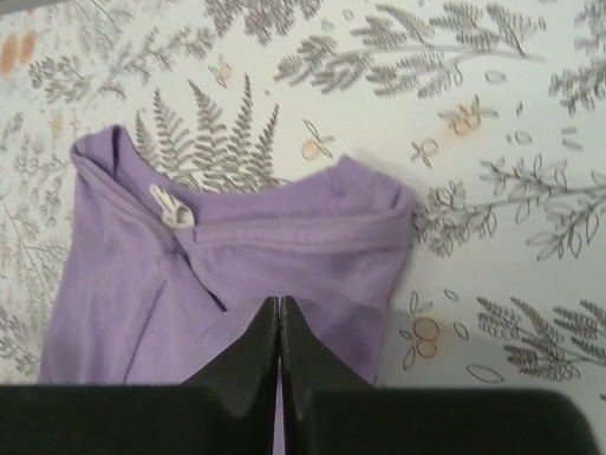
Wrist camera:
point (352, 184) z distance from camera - 6.8 in
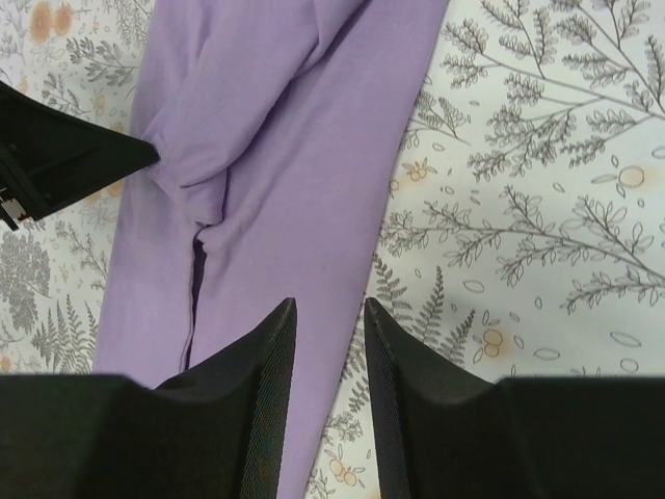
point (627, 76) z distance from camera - 6.8 in
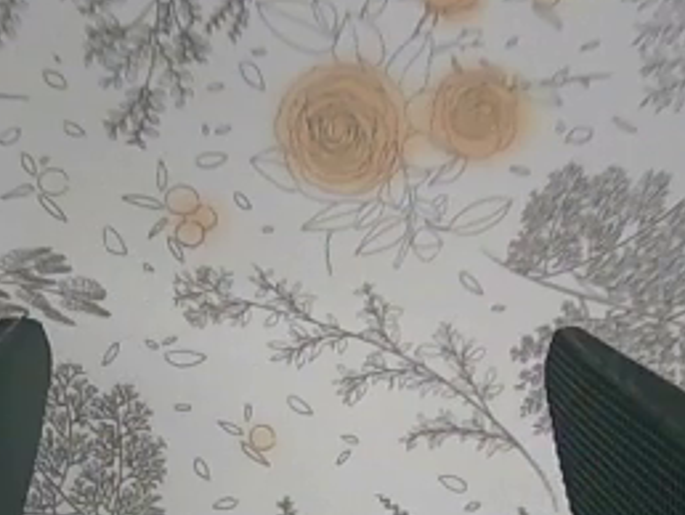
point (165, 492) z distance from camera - 11.7 in
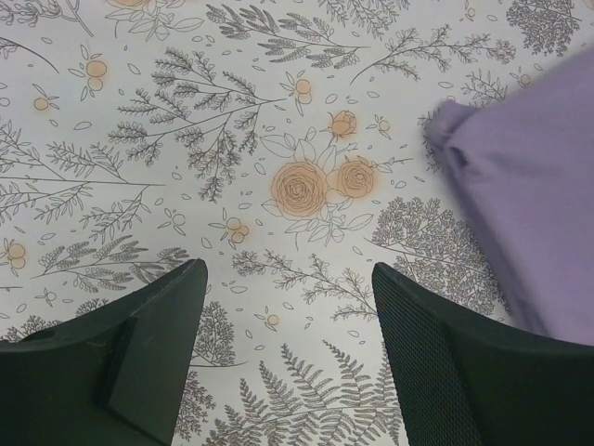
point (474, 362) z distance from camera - 2.6 in
